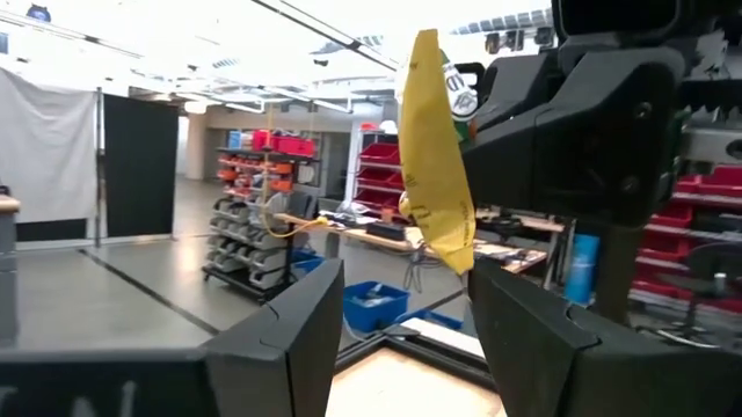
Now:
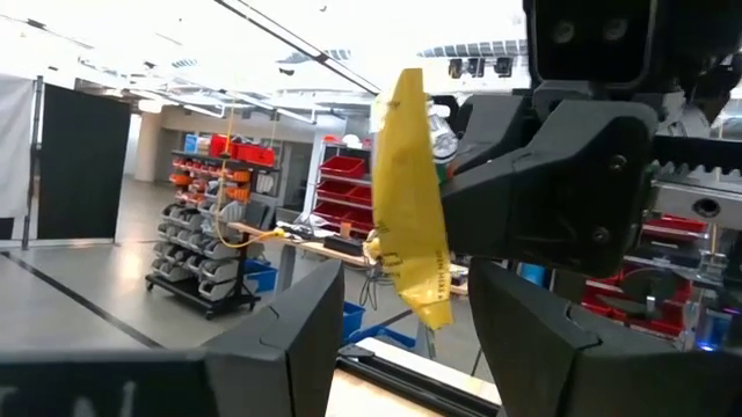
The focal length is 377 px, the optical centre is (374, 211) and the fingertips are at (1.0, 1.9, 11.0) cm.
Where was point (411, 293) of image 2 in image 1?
[439, 243]
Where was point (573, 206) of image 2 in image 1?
[604, 157]
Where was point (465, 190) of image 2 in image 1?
[485, 145]
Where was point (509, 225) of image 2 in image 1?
[534, 178]
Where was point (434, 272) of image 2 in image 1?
[460, 222]
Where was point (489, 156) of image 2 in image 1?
[512, 114]
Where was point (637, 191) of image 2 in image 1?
[665, 138]
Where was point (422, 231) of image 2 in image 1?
[446, 182]
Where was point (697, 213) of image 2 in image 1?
[731, 156]
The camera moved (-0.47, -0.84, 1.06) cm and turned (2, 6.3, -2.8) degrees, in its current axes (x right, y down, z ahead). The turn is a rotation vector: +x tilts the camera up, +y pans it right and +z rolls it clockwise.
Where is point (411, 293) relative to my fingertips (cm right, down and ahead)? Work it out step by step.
In image 1: (439, 243)
Lens distortion: small
Corrected for the turn = (439, 243) rotated by (-2, -6.3, 2.8) degrees = (395, 258)
Parallax in y = 258 - 293 = -35 px
Pixels from centre = 258 - 211 = 47 px
Depth = (focal length · move down - pixels from centre · move ahead) / parallax = (377 · (-0.84) - 47 · 1.06) / (-35) = (-316.68 - 49.82) / (-35) = -366.5 / (-35) = 10.5 cm
Right of the camera = (x - centre x) · depth / focal length = (411 - 374) · 10.5 / 377 = 1.0 cm
Down from the camera = (y - centre y) · depth / focal length = (293 - 211) · 10.5 / 377 = 2.3 cm
From the fingertips = (right, down, depth) - fingertips = (1.0, 2.3, 10.5) - (1.0, 1.9, 11.0) = (0.0, 0.4, -0.5) cm
Would closing now pinch that exact spot? yes
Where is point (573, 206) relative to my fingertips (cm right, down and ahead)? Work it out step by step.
In image 1: (604, 157)
Lens distortion: small
Corrected for the turn = (604, 157) rotated by (-2, -6.3, 2.8) degrees = (552, 183)
Parallax in y = 183 - 206 = -23 px
Pixels from centre = 183 - 211 = -28 px
Depth = (focal length · move down - pixels from centre · move ahead) / parallax = (377 · (-0.84) - (-28) · 1.06) / (-23) = (-316.68 - (-29.68)) / (-23) = -287 / (-23) = 12.5 cm
Right of the camera = (x - centre x) · depth / focal length = (573 - 374) · 12.5 / 377 = 6.6 cm
Down from the camera = (y - centre y) · depth / focal length = (206 - 211) · 12.5 / 377 = -0.2 cm
From the fingertips = (right, down, depth) - fingertips = (6.6, -0.2, 12.5) - (1.0, 1.9, 11.0) = (5.6, -2.1, 1.5) cm
Would closing now pinch that exact spot? no
